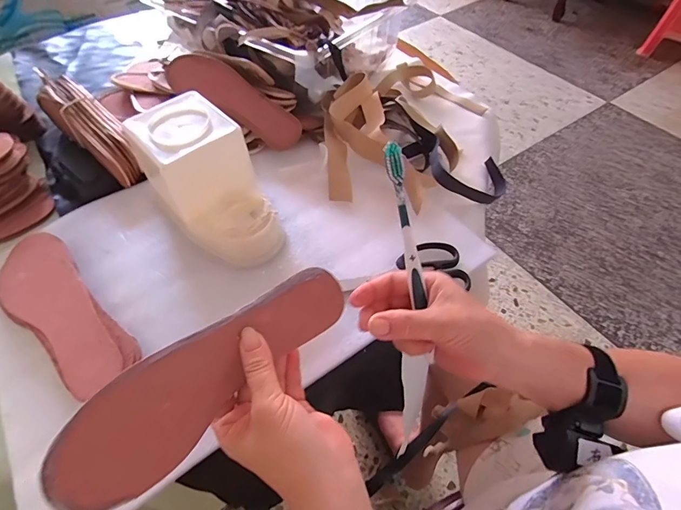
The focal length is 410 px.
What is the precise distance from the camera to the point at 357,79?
1.947 feet

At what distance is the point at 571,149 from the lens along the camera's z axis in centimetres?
158.5

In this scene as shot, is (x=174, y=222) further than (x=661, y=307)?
No

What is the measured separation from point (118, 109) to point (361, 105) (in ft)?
1.215

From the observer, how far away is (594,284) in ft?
4.049

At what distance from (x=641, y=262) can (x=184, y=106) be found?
1.399m

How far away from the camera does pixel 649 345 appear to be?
112.1 centimetres

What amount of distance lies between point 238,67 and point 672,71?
2.188 m

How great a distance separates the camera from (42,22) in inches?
37.38

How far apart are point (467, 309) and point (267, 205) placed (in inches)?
9.92

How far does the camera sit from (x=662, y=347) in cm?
113.2

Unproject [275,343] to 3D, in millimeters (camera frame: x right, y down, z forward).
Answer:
(-50, 67, 308)

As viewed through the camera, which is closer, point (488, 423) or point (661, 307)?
point (488, 423)

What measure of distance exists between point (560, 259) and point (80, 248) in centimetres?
129.9

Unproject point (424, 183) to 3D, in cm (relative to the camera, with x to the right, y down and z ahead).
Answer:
(10.7, -9.0, 51.5)

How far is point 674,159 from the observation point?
5.018 feet

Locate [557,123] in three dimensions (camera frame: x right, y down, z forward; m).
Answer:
(0.893, -0.539, 1.669)

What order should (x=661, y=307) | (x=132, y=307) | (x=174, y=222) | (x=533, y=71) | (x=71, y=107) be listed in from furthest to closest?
(x=533, y=71) → (x=661, y=307) → (x=71, y=107) → (x=174, y=222) → (x=132, y=307)

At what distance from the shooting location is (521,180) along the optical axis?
1.492 meters

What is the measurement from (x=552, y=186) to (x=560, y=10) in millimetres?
1297

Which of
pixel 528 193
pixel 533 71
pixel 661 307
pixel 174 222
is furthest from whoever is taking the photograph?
pixel 533 71

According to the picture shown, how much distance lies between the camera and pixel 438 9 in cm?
228.8

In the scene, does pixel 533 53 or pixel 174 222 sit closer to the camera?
pixel 174 222
